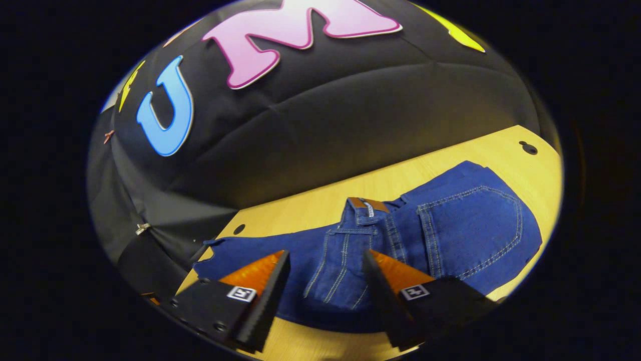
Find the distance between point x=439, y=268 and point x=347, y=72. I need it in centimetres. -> 32 cm
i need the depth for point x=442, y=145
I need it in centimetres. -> 26 cm
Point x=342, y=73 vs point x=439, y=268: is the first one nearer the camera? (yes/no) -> no
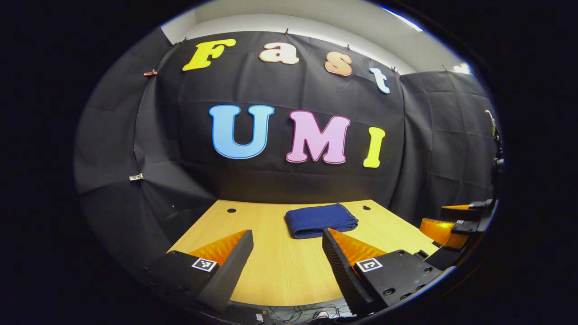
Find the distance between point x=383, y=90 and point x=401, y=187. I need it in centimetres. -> 89 cm
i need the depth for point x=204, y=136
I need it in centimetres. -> 67 cm
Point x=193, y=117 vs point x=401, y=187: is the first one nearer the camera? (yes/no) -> yes
